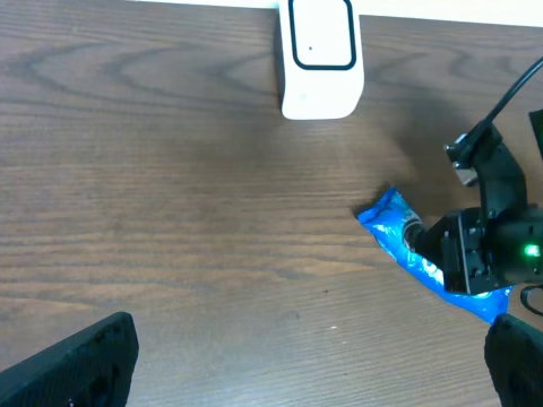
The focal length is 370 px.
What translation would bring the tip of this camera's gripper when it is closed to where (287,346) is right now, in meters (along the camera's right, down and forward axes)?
(0.007, 0.103, 0.257)

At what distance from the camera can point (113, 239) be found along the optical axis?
0.363m

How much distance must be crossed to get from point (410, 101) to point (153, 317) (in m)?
0.394

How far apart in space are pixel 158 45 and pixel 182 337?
1.059 ft

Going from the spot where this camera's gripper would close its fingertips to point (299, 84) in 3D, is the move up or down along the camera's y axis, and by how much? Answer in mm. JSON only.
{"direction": "up", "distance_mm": 158}

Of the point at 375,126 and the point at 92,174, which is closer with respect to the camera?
the point at 92,174

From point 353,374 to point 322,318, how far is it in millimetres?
61

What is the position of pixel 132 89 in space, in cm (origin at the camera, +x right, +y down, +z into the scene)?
(-14.9, -12.4, 41.6)

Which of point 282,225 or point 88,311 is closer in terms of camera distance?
point 88,311

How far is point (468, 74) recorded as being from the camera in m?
0.499

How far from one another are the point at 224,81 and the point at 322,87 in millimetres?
120

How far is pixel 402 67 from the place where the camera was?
1.587ft

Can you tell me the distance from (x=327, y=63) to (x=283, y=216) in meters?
0.168

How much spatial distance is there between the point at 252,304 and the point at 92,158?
0.216m

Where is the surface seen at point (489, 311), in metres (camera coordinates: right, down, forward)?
(0.231, 0.115, 0.366)

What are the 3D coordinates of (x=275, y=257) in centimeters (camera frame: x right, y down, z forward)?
(0.5, 5.5, 37.7)

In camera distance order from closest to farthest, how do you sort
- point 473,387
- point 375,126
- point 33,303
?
point 33,303
point 473,387
point 375,126

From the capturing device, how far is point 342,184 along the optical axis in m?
0.414

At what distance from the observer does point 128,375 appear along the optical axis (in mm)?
97

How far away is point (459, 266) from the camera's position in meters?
0.264

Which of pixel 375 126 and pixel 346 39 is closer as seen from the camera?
pixel 346 39

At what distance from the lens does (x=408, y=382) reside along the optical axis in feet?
1.163

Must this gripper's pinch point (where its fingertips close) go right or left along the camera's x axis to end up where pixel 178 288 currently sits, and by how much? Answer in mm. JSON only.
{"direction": "left", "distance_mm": 96}

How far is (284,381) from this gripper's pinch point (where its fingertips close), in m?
0.280

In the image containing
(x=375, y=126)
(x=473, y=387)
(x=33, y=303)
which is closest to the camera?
(x=33, y=303)

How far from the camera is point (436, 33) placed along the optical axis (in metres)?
0.515

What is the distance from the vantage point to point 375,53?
1.589 feet
